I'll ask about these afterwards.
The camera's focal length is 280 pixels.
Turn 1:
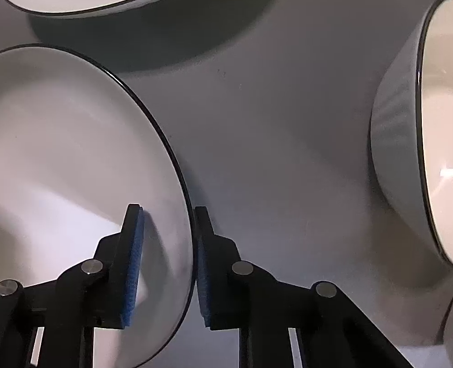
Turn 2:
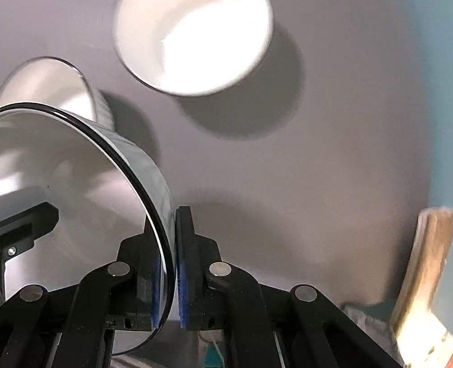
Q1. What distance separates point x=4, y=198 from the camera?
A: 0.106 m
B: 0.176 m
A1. A

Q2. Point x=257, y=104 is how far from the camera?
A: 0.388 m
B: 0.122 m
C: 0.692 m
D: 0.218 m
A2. D

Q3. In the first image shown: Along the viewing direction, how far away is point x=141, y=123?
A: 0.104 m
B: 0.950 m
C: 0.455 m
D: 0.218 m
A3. A

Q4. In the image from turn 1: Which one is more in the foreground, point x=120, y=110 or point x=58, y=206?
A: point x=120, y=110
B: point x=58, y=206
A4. A

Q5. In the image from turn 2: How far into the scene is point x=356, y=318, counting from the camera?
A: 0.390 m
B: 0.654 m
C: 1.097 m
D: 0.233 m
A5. D

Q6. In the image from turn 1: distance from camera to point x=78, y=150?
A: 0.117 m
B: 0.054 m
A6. A

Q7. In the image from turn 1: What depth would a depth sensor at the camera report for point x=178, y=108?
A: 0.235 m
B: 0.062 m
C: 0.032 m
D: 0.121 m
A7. D

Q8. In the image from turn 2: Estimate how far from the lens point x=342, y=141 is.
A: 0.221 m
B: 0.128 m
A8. A

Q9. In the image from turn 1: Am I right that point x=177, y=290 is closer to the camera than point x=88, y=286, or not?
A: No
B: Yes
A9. A

